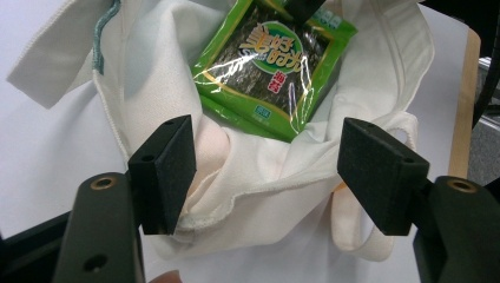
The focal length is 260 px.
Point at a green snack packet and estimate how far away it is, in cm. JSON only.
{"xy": [264, 68], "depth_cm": 22.3}
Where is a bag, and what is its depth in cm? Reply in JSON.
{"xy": [144, 72], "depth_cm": 14.5}
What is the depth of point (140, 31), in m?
0.153
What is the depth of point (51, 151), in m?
0.197
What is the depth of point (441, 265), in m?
0.057
